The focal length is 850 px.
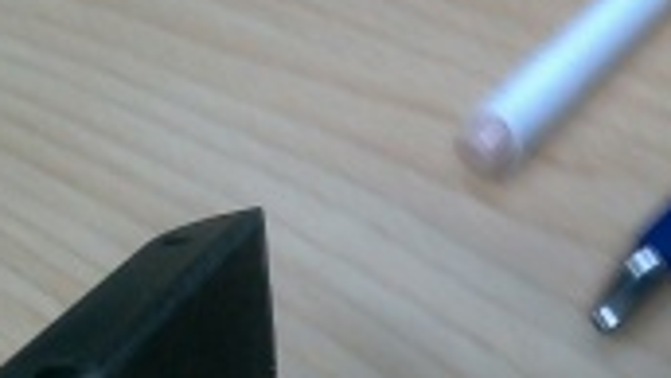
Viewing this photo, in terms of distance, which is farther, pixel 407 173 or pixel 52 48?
pixel 52 48

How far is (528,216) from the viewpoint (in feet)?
0.527

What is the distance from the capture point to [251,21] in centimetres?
20.6

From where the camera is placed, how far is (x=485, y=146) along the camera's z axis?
0.535ft

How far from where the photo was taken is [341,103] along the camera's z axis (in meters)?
0.186

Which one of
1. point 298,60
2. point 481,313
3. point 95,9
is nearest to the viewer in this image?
point 481,313

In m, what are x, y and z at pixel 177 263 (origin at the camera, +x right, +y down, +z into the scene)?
(-0.014, 0.007, 0.085)

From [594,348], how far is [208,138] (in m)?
0.091

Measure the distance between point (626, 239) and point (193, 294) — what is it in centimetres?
9.9

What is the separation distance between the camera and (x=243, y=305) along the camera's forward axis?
0.090m

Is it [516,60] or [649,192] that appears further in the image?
[516,60]

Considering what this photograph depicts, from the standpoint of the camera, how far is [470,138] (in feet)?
0.541

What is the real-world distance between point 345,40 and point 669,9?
7.3 cm

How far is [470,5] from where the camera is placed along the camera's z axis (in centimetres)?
19.7

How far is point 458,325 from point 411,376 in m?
0.012

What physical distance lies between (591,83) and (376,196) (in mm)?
50

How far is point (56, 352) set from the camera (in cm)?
7.2

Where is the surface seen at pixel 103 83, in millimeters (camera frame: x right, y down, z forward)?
(-49, -23, 202)

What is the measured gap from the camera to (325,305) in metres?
0.158

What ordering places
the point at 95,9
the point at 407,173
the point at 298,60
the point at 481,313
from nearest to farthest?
the point at 481,313 → the point at 407,173 → the point at 298,60 → the point at 95,9

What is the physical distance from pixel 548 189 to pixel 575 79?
0.024 meters

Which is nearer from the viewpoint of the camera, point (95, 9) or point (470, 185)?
point (470, 185)

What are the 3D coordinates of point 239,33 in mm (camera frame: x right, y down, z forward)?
(-20, -35, 204)
